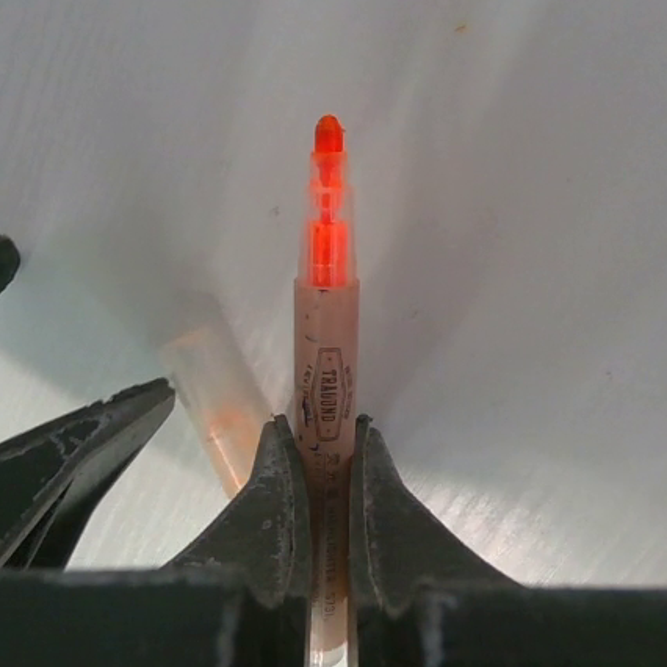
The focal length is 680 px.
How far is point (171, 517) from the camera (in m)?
0.17
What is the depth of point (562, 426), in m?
0.14
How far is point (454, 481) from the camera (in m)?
0.15
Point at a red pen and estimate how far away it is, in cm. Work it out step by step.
Location: (328, 273)
Opposite edges: (295, 390), (355, 392)
Size in pixels = sqrt((355 - 295)^2 + (392 - 390)^2) = 60 px
True size ≈ 1.0 cm
Depth = focal length * true size / size in pixels = 680 * 1.0 / 60 = 11.3 cm
